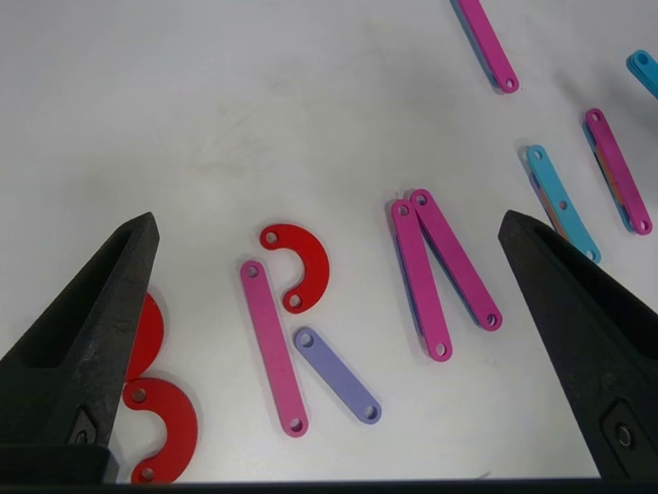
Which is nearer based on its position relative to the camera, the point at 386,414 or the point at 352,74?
the point at 386,414

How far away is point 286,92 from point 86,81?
0.153 meters

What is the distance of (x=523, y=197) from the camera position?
41.1cm

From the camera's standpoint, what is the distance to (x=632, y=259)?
0.433 metres

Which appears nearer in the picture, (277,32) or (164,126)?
(164,126)

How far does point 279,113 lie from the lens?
14.04 inches

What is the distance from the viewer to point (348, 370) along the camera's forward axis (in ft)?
1.078

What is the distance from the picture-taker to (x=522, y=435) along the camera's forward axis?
36.7 cm

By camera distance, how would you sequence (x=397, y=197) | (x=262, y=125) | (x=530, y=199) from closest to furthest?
(x=262, y=125), (x=397, y=197), (x=530, y=199)

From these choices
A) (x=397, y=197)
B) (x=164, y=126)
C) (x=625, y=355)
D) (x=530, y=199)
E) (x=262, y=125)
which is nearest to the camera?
(x=625, y=355)

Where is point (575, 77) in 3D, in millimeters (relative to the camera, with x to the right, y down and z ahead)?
(247, -170, 458)

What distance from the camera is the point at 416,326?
1.172 feet

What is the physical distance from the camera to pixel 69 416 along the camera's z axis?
6.9 centimetres

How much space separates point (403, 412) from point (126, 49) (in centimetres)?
35.1

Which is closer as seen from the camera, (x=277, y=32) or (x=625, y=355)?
(x=625, y=355)

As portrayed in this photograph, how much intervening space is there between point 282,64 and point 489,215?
221mm

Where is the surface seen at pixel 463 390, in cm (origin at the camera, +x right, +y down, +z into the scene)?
(10.6, 11.4, 35.9)

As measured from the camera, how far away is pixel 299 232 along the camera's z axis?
33.8cm

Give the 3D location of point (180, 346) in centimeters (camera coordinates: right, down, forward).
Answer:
(-10.4, 6.9, 30.2)

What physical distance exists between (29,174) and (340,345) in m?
0.255

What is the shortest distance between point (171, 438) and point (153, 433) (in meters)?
0.013

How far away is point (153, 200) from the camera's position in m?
0.314

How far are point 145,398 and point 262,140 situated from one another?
0.207m
